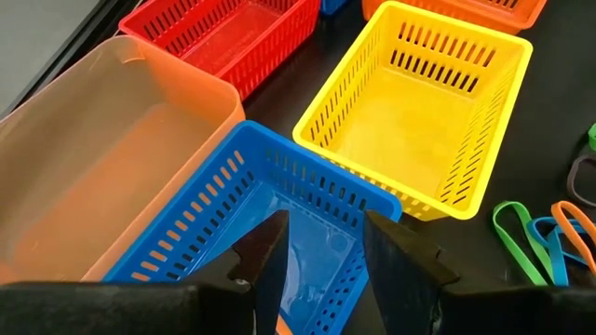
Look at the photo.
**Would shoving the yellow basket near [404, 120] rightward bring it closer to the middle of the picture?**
no

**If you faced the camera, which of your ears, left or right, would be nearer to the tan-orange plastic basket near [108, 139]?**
right

